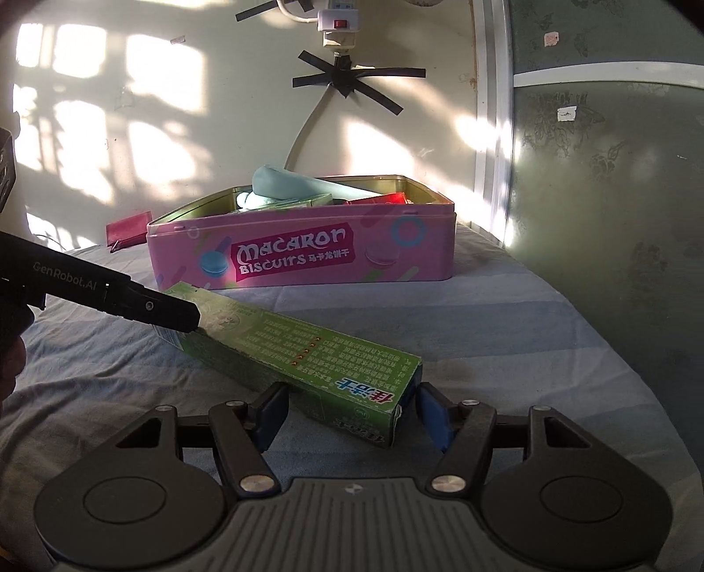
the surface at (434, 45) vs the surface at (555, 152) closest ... the surface at (555, 152)
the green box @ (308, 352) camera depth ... 13 centimeters
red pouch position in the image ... (130, 229)
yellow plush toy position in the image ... not in view
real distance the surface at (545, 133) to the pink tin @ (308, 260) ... 36 centimeters
